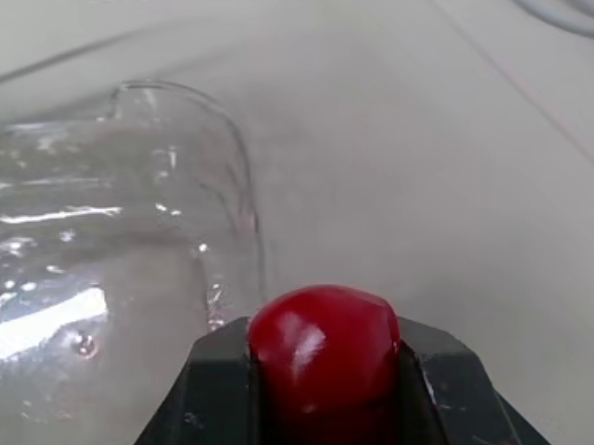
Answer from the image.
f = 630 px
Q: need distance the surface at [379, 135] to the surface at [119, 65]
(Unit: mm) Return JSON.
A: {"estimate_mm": 143}
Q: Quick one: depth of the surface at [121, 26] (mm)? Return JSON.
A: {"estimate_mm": 357}
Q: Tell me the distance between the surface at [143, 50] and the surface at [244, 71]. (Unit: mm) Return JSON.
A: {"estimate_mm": 57}
